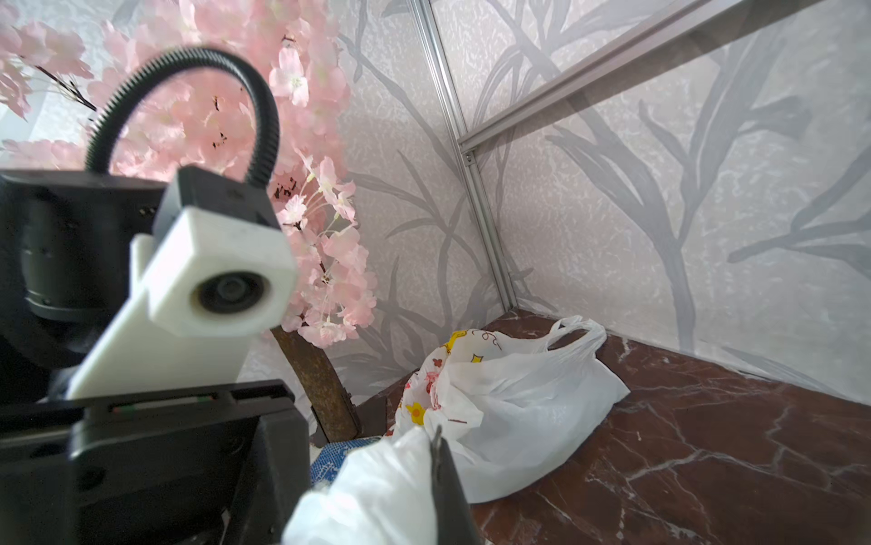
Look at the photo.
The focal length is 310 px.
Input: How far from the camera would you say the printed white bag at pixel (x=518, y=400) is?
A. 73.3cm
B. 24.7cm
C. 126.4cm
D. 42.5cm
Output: D
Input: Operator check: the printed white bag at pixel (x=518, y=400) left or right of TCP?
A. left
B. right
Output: B
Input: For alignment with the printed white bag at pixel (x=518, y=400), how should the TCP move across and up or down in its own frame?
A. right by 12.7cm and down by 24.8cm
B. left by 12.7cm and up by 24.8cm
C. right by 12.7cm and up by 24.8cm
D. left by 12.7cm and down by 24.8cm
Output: A
